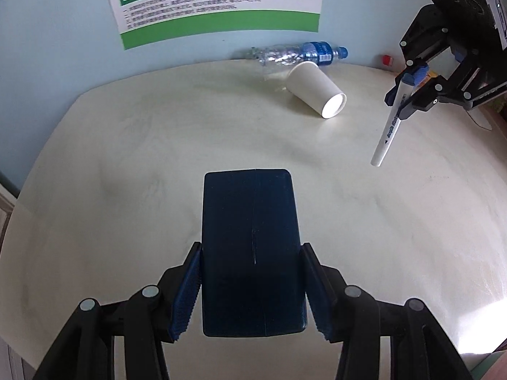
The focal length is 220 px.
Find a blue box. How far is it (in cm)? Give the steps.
Location: (251, 246)
Edge pixels: (201, 255), (301, 251)
Apparent span = sqrt((301 - 201)^2 + (255 - 251)^2) = 100 px
Actual span: about 5.1 cm
Distance = focal length * actual span / apparent span = 220 * 5.1 / 100 = 11.2 cm
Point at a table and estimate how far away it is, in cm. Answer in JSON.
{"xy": [143, 188], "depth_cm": 27.0}
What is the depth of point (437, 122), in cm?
34.3
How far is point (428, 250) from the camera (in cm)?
20.8
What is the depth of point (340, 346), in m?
0.166
